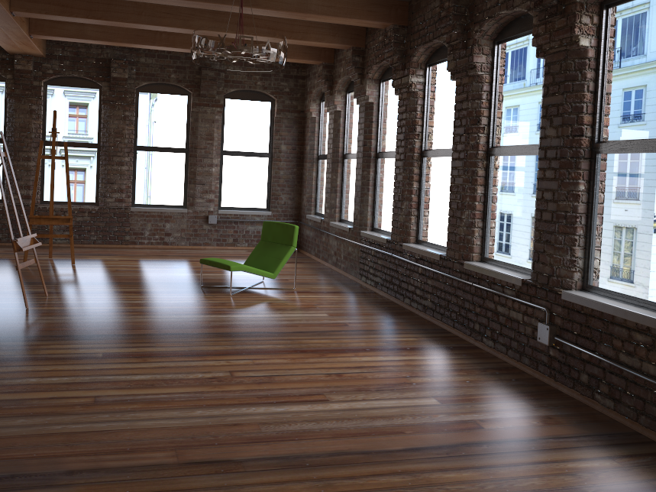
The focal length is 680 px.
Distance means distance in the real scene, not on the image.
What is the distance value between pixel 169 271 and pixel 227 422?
5547mm

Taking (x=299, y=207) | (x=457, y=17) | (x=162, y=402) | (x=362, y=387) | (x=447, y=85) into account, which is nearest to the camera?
(x=162, y=402)

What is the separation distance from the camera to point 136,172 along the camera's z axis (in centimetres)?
1161

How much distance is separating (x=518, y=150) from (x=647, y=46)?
154 cm

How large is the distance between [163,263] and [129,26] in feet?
11.2

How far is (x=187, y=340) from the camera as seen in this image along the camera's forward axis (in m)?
5.64

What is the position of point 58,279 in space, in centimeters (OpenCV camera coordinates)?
(-324, 40, 817)

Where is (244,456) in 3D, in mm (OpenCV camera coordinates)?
(-416, 1047, 3454)

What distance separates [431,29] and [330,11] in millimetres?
1136

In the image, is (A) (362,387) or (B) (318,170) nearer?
(A) (362,387)

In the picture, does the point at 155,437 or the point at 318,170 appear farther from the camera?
the point at 318,170

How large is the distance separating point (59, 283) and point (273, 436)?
505cm

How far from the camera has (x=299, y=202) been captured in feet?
40.4

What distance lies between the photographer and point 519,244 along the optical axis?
5643mm

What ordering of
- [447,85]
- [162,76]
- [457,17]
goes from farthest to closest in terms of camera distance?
1. [162,76]
2. [447,85]
3. [457,17]

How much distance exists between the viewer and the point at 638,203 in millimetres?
4314

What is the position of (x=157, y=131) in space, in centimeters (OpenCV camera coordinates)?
(-296, -199, 1165)

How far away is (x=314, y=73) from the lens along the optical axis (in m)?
11.4

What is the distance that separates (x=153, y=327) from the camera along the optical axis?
6.02 metres

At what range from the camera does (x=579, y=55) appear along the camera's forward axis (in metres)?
4.68

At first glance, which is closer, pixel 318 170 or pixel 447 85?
pixel 447 85

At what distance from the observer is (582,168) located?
186 inches

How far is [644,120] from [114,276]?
21.1 ft
